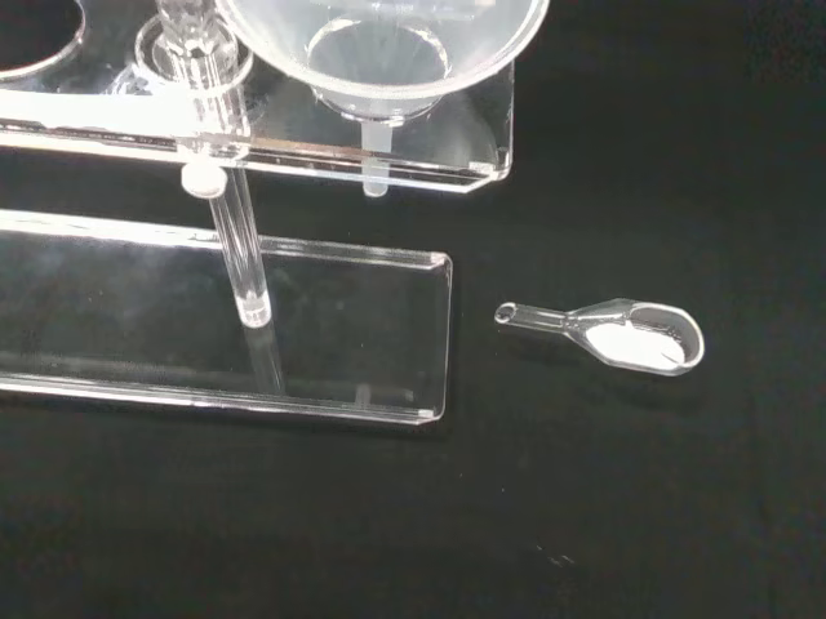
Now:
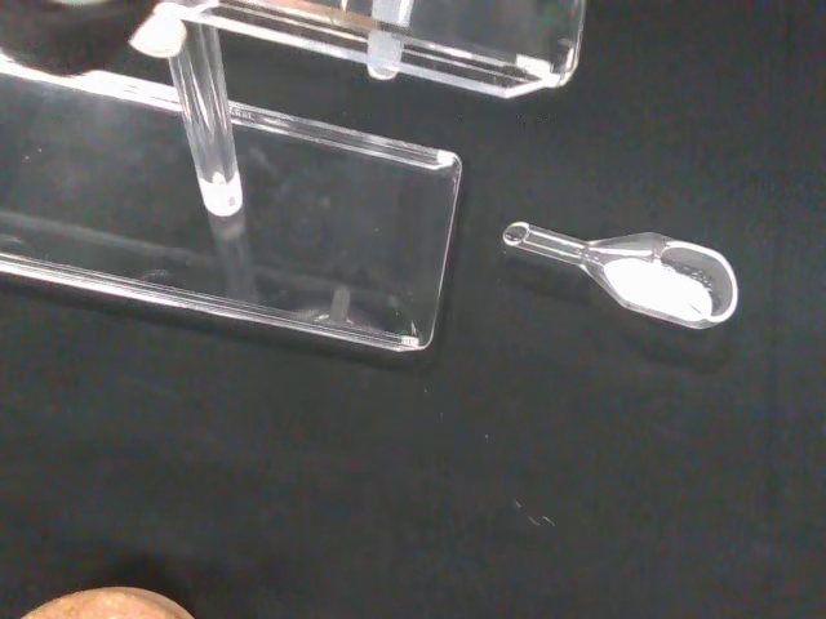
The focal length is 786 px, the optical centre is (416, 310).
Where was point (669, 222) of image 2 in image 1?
[636, 289]
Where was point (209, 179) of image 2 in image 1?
[244, 297]
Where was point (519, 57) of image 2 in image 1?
[470, 163]
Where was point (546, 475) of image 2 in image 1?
[560, 517]
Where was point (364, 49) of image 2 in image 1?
[359, 171]
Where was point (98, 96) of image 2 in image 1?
[146, 244]
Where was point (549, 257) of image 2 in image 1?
[536, 329]
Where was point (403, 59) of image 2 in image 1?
[390, 175]
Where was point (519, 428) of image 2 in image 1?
[530, 479]
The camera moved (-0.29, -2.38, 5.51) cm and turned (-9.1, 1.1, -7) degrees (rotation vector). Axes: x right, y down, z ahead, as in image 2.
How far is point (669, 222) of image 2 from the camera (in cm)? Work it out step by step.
In image 1: (636, 289)
Lens distortion: small
With the camera's turn undone = (636, 289) rotated by (9.1, -1.1, 7) degrees = (631, 190)
Shift in x = 631 - 669 = -38 px
Pixels from centre = 631 - 416 = 215 px
Depth = (focal length · move right - pixels from centre · move ahead) / shift = (786 · (-0.29) - 215 · 5.51) / (-38) = (-227.94 - 1184.65) / (-38) = -1412.59 / (-38) = 37.2 cm
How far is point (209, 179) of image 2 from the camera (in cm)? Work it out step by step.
In image 1: (244, 297)
Lens distortion: small
With the camera's turn undone = (244, 297) rotated by (9.1, -1.1, 7) degrees = (236, 148)
Shift in y = 148 - 179 = -31 px
Pixels from centre = 148 - 310 = -162 px
Depth = (focal length · move down - pixels from centre · move ahead) / shift = (786 · (-2.38) - (-162) · 5.51) / (-31) = (-1870.68 - (-892.62)) / (-31) = -978.06 / (-31) = 31.6 cm
